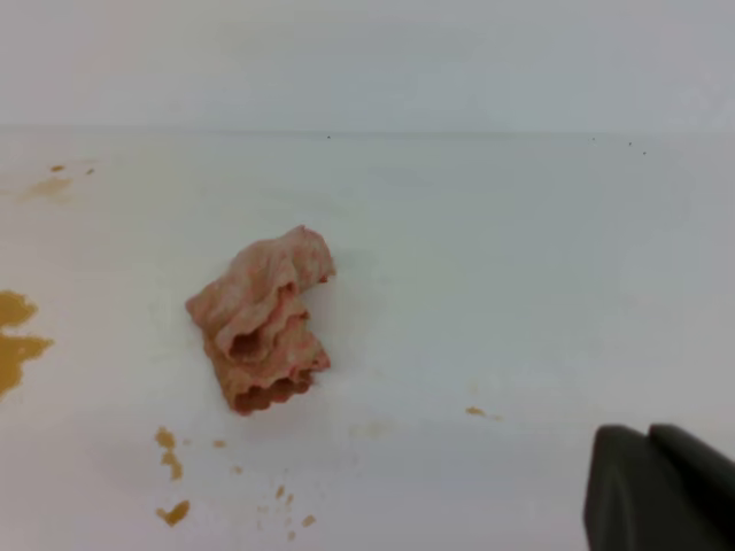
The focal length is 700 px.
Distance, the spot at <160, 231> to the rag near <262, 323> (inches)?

They're about 6.8 in apart.

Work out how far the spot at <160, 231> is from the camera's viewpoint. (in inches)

About 18.8 in from the camera.

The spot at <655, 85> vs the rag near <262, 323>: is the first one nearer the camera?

no

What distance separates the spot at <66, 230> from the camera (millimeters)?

It's roughly 479 mm from the lens.

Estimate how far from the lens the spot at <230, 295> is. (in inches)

About 14.7 in from the camera.

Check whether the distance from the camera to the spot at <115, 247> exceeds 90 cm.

no

